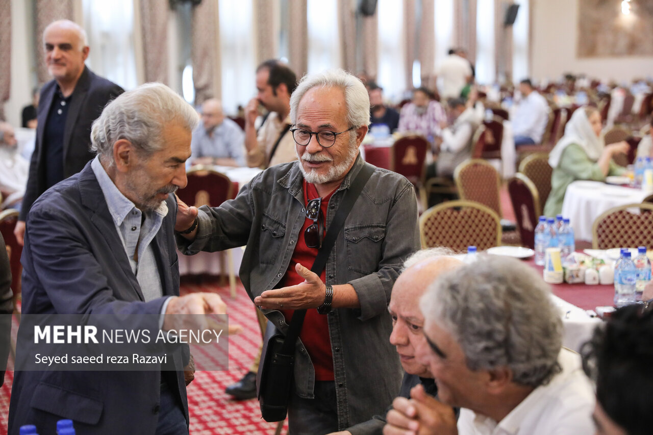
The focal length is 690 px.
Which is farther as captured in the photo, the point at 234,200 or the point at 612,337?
the point at 234,200

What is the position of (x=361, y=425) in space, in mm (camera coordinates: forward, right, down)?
(1750, 90, 527)

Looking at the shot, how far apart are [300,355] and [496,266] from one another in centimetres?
97

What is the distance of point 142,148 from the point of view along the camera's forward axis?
1545 mm

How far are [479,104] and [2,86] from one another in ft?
21.3

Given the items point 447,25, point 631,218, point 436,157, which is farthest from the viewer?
point 447,25

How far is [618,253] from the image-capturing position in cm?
338

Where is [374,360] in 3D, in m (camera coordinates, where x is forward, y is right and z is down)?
(2.03, 0.14, 0.42)

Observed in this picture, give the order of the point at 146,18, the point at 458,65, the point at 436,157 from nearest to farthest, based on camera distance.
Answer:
the point at 436,157 < the point at 146,18 < the point at 458,65

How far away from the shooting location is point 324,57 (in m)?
14.7

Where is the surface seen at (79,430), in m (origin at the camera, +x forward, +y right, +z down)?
(1.53, -0.54, 0.47)

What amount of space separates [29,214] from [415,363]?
36.1 inches

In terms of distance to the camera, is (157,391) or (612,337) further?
(157,391)

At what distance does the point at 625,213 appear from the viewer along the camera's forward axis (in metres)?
3.94

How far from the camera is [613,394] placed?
0.92m

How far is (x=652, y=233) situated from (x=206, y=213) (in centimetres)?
284

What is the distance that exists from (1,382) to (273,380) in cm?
77

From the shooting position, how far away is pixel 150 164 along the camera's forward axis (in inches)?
61.5

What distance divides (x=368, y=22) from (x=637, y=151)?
982 cm

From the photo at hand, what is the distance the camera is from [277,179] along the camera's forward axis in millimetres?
2186

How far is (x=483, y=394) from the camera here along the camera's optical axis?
1249mm

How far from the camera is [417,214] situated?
2.06 metres

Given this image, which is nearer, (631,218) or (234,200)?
(234,200)
